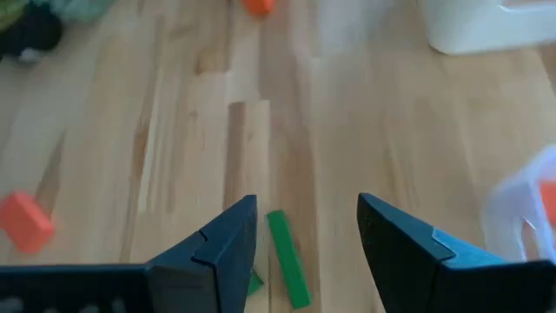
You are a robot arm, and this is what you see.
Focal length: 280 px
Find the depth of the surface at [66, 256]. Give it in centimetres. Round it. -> 27
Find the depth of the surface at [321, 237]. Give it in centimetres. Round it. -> 25
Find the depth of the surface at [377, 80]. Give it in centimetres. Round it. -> 29
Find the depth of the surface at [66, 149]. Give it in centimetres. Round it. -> 31
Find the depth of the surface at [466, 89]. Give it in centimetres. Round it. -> 27
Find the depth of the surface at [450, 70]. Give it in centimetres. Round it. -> 28
